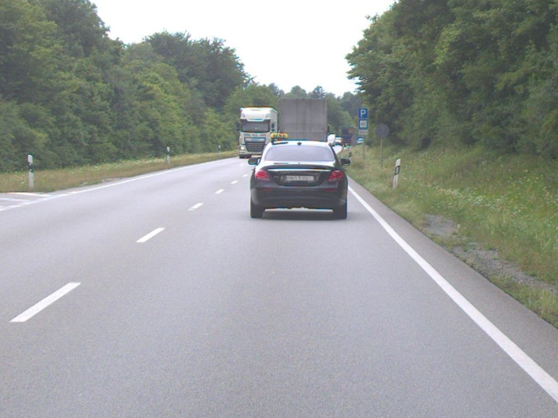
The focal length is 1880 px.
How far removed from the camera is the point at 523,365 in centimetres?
1222

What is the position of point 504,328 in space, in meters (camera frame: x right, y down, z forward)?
(1.73, 0.91, 14.49)

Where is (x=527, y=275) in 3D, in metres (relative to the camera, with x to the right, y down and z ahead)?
(2.69, 0.72, 20.38)

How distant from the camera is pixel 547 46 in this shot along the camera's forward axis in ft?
153

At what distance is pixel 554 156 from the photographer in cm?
5219

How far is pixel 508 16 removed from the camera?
171ft

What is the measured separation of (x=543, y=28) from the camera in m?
53.1

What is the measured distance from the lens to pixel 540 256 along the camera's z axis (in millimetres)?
22579

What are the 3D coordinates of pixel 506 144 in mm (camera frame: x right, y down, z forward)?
(7943, -2239, 65585)

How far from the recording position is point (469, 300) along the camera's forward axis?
16.9 meters

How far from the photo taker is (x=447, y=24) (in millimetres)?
69950

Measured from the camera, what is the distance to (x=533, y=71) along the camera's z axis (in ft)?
167
